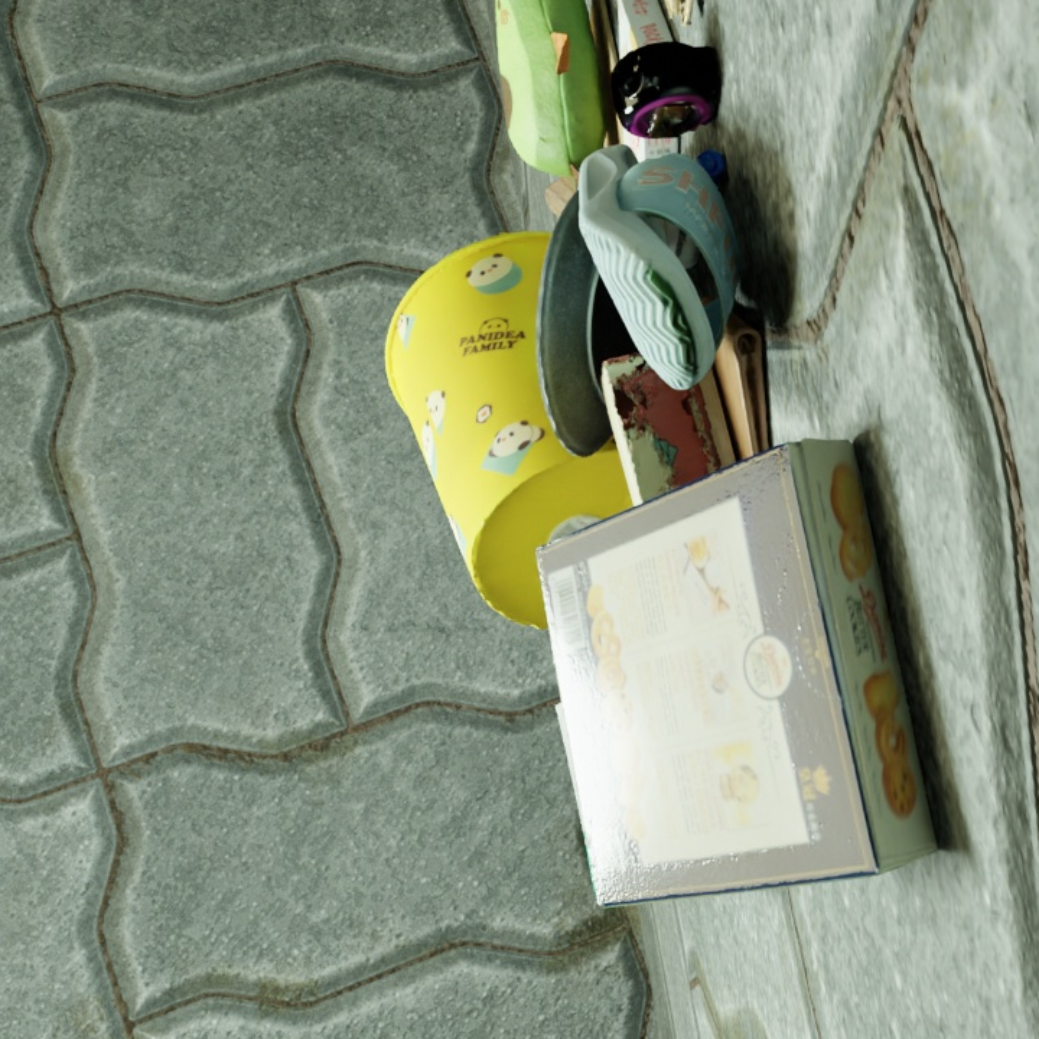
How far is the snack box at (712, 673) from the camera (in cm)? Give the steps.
Endpoints: (703, 477), (789, 886)
Physical size ≈ 19.0 cm
Apparent size = √((789 - 703)² + (886 - 477)²) = 418 px
Focal length ≈ 1320 px
Distance = focal length · physical size / apparent size = 1320 · 19.0 / 418 = 60.0 cm
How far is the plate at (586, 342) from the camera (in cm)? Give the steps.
Endpoints: (574, 197), (574, 455)
Physical size ≈ 16.9 cm
Apparent size = 455 - 197 = 258 px
Distance = focal length · physical size / apparent size = 1320 · 16.9 / 258 = 86.5 cm
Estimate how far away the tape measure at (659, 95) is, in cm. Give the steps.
Endpoints: (610, 90), (721, 90)
Physical size ≈ 6.2 cm
Apparent size = 721 - 610 = 111 px
Distance = focal length · physical size / apparent size = 1320 · 6.2 / 111 = 73.7 cm
